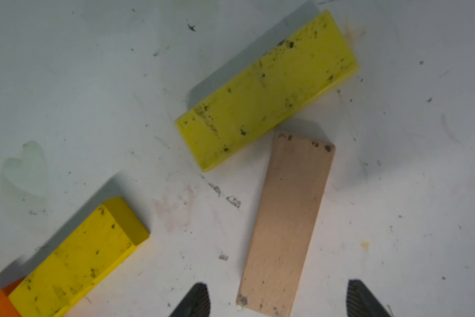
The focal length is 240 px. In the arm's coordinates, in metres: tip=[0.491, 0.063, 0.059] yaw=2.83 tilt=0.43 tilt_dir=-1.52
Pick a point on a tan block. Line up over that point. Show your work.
Tan block: at (288, 224)
Going straight down, the gripper lands at: (282, 253)
Offset right in the image ≈ 0.002 m
Offset up in the image ≈ 0.014 m
Image right, in the arm's axes = (cos(yaw), sin(yaw)) = (cos(2.83), sin(2.83)) = (-0.952, 0.307)
Image up, in the arm's axes = (-sin(yaw), cos(yaw)) = (-0.307, -0.952)
Move = offset right * image right + offset up * image up = 0.002 * (-0.952, 0.307) + 0.014 * (-0.307, -0.952) = (-0.006, -0.013) m
New position = tip + move = (0.491, 0.063) + (-0.006, -0.013) = (0.485, 0.050) m
Length of the move = sqrt((-0.006)^2 + (-0.013)^2) = 0.014 m
Lined up before moving (within 0.02 m)? 0.014 < 0.02, so yes
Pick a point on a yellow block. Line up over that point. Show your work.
Yellow block: at (267, 88)
Going straight down, the gripper lands at: (282, 253)
Offset right in the image ≈ -0.008 m
Offset up in the image ≈ 0.078 m
Image right, in the arm's axes = (cos(yaw), sin(yaw)) = (cos(2.83), sin(2.83)) = (-0.952, 0.307)
Image up, in the arm's axes = (-sin(yaw), cos(yaw)) = (-0.307, -0.952)
Move = offset right * image right + offset up * image up = -0.008 * (-0.952, 0.307) + 0.078 * (-0.307, -0.952) = (-0.016, -0.077) m
New position = tip + move = (0.491, 0.063) + (-0.016, -0.077) = (0.475, -0.014) m
Length of the move = sqrt((-0.016)^2 + (-0.077)^2) = 0.079 m
Lined up before moving (within 0.02 m)? 0.079 >= 0.02, so no
